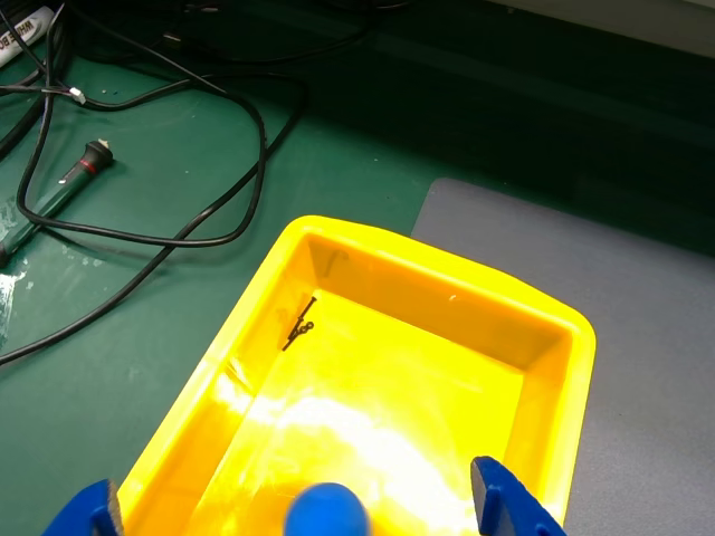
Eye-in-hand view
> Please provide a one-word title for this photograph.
Workbench
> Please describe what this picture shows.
A yellow plastic bin holding a few small dark pieces of hardware sits on a green work surface and a grey mat, with black cables to the left and blue gripper parts at the lower edge.
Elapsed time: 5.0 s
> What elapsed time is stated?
5.0 seconds
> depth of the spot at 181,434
15.8 centimetres, roughly.
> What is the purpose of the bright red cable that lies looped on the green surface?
The cable is black, not red.
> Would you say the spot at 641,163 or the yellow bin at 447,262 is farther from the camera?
The spot at 641,163 is deeper.
